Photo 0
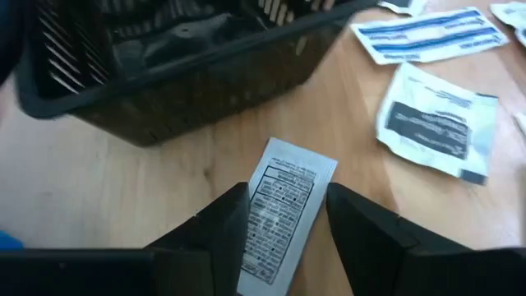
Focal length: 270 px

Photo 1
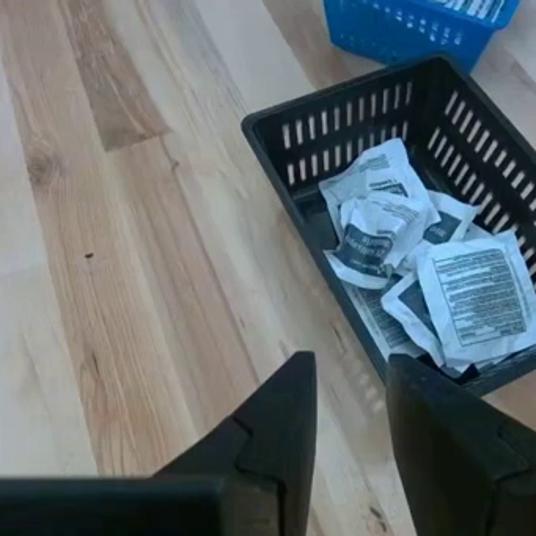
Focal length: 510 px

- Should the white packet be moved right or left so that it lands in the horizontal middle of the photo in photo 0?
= left
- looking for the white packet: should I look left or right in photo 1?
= right
